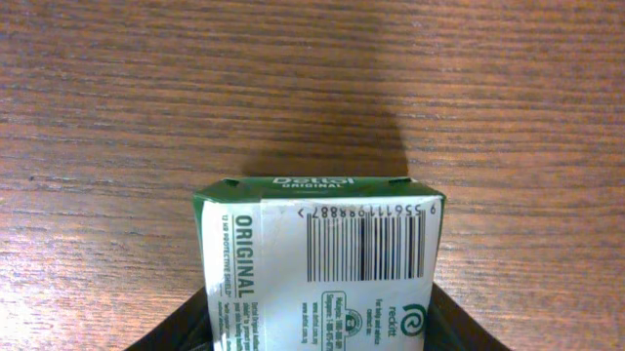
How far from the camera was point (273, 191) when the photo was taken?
0.070m

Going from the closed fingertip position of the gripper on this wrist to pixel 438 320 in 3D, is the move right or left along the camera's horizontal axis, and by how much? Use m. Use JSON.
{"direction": "right", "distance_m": 0.028}

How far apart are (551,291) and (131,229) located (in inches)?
5.20

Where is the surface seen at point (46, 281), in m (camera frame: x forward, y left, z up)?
(0.097, 0.082, -0.033)

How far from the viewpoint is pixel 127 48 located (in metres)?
0.085

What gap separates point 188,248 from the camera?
9.6 centimetres

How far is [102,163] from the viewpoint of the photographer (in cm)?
9.1

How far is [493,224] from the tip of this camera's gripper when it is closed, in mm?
59

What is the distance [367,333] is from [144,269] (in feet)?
0.230

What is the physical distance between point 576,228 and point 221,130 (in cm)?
11.1

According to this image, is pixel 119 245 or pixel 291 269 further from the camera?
pixel 119 245

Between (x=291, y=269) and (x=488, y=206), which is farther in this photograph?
(x=488, y=206)

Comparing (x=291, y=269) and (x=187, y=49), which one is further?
(x=187, y=49)

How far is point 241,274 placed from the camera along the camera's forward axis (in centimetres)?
6.4

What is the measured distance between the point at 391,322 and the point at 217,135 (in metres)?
0.065

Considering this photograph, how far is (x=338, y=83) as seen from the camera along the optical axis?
0.287 ft

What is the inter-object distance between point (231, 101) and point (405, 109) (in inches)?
1.92

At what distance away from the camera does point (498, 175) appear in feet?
0.304

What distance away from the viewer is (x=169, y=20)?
84 millimetres

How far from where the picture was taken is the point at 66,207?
0.305ft

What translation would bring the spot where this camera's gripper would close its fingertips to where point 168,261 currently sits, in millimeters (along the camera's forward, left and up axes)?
(2, 43, 8)

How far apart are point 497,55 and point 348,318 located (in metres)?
0.079

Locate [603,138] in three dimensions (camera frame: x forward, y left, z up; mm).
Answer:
(91, -85, 10)

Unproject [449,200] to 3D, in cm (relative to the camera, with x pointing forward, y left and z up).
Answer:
(9.4, -4.2, -0.8)
